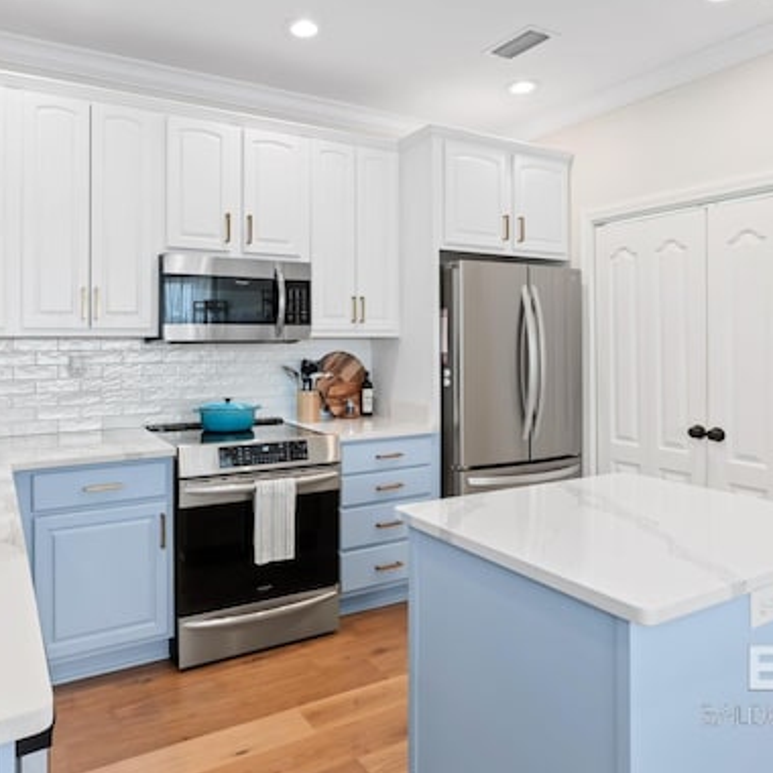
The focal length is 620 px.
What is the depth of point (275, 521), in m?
2.764
